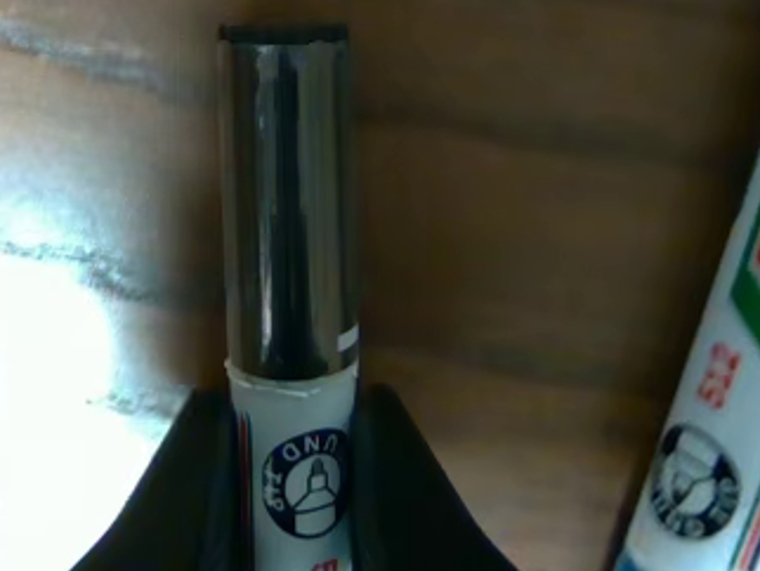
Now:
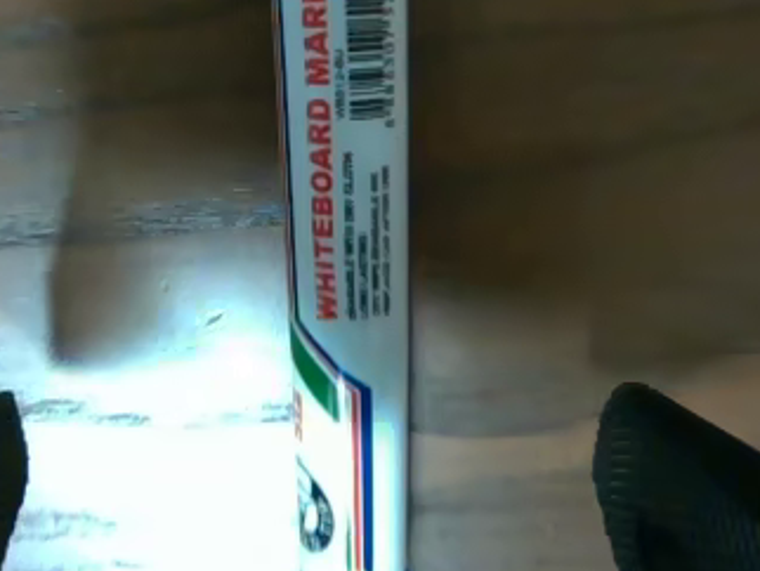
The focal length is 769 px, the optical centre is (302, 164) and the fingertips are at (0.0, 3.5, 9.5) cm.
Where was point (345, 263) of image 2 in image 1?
out of view
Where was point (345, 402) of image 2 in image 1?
out of view
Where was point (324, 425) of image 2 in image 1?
out of view
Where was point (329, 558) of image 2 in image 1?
[708, 549]
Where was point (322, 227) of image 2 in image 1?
out of view
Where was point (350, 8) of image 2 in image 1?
out of view
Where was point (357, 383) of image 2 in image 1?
out of view
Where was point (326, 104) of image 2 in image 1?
out of view
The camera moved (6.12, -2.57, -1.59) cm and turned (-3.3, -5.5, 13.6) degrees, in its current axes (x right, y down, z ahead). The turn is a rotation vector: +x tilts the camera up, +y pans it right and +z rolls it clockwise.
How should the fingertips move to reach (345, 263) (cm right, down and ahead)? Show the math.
Match in image 1: out of view, so can't triangulate
Depth by eye ≈ 8.9 cm
Right of the camera = (x - centre x) × depth / focal length = (345 - 302) × 8.9 / 769 = 0.5 cm
Down from the camera = (y - centre y) × depth / focal length = (263 - 164) × 8.9 / 769 = 1.1 cm
From the fingertips = (right, down, depth) - fingertips = (0.5, 1.1, 8.9) - (0.0, 3.5, 9.5) = (0.5, -2.4, -0.6) cm
Between the fingers? no
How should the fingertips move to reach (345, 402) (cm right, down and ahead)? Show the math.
Match in image 1: out of view, so can't triangulate
Depth by eye ≈ 9.4 cm
Right of the camera = (x - centre x) × depth / focal length = (345 - 302) × 9.4 / 769 = 0.5 cm
Down from the camera = (y - centre y) × depth / focal length = (402 - 164) × 9.4 / 769 = 2.9 cm
From the fingertips = (right, down, depth) - fingertips = (0.5, 2.9, 9.4) - (0.0, 3.5, 9.5) = (0.5, -0.6, -0.1) cm
Between the fingers? yes
